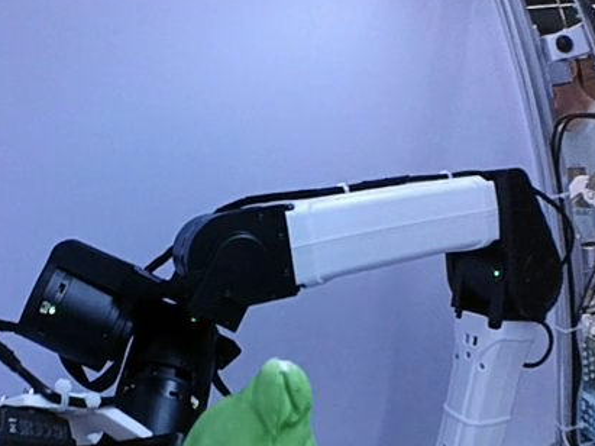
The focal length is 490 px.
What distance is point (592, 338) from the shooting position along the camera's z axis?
2.359 ft

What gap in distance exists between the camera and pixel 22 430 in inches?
6.43

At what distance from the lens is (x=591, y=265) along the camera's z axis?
23.76 inches

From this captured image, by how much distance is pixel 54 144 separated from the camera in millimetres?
571

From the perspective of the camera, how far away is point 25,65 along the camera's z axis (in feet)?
1.836

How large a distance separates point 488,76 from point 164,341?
20.74 inches

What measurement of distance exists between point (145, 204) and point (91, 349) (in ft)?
1.132

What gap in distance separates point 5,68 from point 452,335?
692mm

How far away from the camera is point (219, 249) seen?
0.915 feet

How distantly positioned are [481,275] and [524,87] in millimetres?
328

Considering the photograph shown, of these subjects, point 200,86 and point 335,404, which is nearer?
point 200,86

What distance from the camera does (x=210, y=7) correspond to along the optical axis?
1.870 ft

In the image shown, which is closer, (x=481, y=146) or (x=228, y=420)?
(x=228, y=420)

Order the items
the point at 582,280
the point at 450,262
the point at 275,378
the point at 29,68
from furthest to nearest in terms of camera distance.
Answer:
the point at 582,280 > the point at 29,68 > the point at 450,262 > the point at 275,378

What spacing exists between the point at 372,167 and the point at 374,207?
10.89 inches

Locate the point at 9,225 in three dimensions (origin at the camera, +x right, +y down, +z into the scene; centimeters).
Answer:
(-37.8, -0.3, 57.4)

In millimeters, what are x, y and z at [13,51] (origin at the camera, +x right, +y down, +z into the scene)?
(-369, -239, 557)

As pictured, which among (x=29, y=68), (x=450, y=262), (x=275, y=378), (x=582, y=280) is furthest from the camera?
(x=582, y=280)

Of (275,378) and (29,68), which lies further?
(29,68)

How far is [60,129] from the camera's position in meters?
0.570

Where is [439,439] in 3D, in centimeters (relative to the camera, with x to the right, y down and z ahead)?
(13.3, 19.1, 40.6)

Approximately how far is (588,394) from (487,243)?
448 mm

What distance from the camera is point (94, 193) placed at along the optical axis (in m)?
0.579
